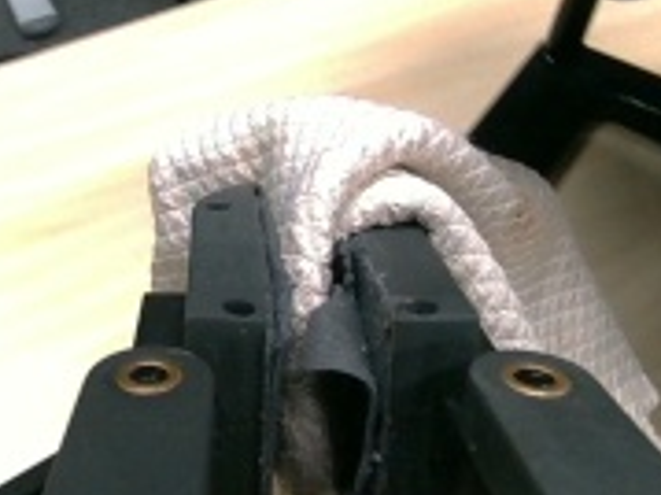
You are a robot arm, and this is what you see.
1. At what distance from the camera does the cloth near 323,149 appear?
roughly 109 millimeters
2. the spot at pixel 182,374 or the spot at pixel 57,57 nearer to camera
the spot at pixel 182,374
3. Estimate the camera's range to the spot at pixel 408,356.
roughly 80 millimeters
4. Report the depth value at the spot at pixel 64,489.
roughly 56 millimeters
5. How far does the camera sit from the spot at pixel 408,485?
roughly 84 millimeters
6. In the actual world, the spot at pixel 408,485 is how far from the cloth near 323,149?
roughly 46 millimeters
